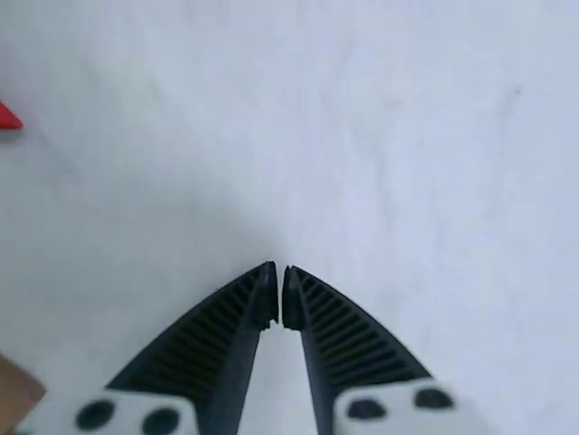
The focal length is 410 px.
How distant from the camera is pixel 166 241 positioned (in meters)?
0.13

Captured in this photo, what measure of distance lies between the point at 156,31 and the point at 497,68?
0.326ft

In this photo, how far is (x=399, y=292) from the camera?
134 millimetres

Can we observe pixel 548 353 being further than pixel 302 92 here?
Yes

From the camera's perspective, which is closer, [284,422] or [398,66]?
[398,66]

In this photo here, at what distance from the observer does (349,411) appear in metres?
0.07

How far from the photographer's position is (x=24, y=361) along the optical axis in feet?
0.43

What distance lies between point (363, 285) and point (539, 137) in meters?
0.07

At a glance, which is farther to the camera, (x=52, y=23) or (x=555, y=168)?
(x=555, y=168)

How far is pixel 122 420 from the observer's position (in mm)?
73

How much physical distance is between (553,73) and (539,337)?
0.09 metres

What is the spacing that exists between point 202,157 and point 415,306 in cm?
8.4

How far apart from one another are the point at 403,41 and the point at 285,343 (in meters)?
0.10

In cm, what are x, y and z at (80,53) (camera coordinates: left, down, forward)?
(6.1, -4.6, 11.5)

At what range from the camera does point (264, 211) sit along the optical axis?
12.6cm

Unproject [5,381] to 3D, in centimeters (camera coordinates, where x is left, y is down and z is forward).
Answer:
(9.5, 5.3, 13.1)

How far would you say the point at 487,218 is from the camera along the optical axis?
0.13 metres

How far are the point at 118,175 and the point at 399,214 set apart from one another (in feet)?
0.28

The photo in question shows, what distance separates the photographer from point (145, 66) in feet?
0.38

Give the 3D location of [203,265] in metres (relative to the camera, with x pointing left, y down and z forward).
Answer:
(0.030, 0.015, 0.129)

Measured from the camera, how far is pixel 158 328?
132 mm
